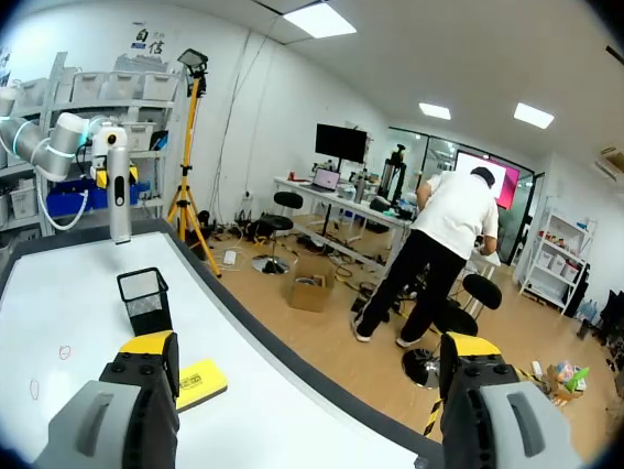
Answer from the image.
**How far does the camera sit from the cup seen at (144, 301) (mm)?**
259 millimetres.

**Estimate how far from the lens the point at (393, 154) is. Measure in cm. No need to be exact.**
397 centimetres.

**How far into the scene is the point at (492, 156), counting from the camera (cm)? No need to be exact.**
417 centimetres.

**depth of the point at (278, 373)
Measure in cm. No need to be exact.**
31 centimetres.

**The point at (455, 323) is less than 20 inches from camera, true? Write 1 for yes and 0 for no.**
0

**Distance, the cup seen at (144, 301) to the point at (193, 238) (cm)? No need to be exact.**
197 centimetres.

